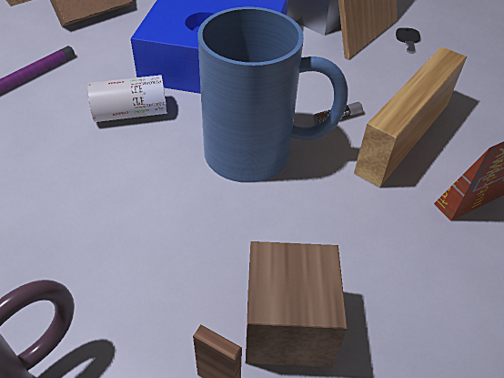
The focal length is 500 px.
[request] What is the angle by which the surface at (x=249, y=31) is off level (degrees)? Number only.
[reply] 90
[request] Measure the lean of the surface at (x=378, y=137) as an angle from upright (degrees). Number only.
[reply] 0
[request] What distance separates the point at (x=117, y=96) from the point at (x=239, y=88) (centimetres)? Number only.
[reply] 13.4
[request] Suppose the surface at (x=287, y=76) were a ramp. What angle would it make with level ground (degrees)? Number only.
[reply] 90
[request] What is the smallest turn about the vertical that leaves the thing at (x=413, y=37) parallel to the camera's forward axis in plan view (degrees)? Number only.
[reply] 4
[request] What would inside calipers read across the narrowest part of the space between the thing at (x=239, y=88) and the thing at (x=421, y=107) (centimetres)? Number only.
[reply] 1.9
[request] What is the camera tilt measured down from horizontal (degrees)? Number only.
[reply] 49
